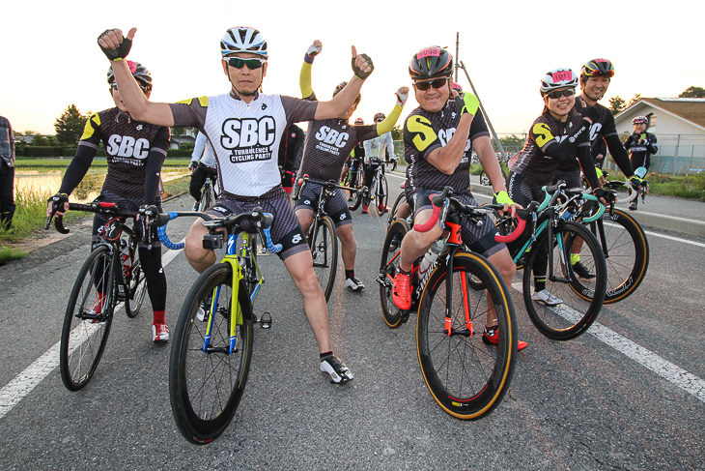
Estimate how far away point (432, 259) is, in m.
3.148
